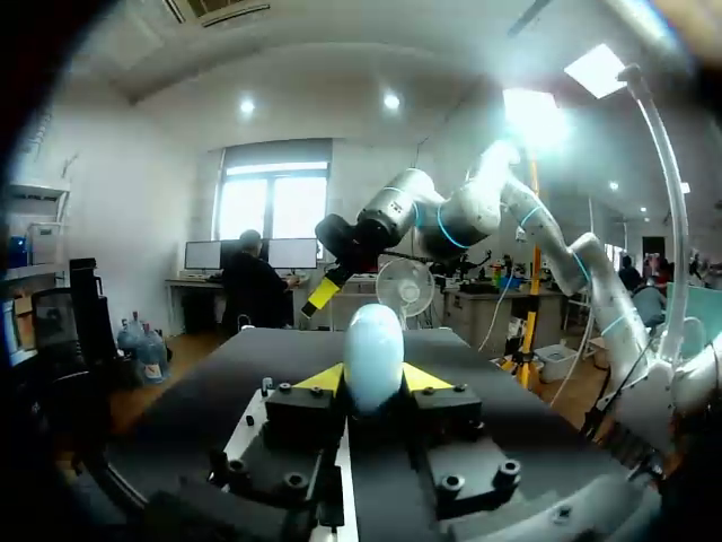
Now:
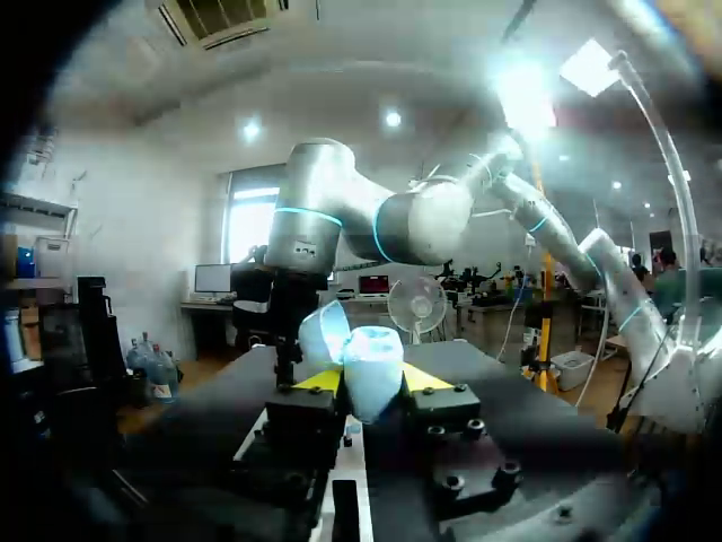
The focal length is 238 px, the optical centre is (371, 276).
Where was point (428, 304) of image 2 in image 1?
[416, 289]
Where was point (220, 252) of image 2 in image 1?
[211, 228]
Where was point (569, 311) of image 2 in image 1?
[555, 303]
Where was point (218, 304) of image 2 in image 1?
[207, 281]
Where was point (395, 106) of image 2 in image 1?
[395, 89]
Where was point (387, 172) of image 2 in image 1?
[383, 155]
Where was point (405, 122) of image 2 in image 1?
[404, 104]
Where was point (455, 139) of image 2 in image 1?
[453, 125]
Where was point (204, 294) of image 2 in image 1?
[194, 271]
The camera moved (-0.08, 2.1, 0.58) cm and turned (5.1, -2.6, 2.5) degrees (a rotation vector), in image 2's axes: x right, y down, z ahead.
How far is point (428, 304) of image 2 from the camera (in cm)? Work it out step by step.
Match in image 1: (416, 289)
Lens distortion: small
With the camera's turn undone = (416, 289) rotated by (-5.1, 2.6, -2.5) degrees = (429, 308)
Shift in y = 308 - 304 = 4 px, too small to triangulate
Depth by eye ≈ 114.9 cm
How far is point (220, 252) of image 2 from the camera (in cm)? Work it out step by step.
Match in image 1: (211, 228)
Lens distortion: too large to triangulate
Depth by eye ≈ 273.2 cm
